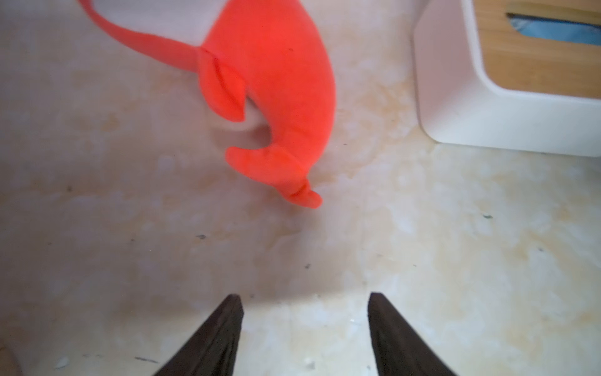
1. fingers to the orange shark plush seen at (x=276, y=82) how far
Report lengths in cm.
11.5 cm
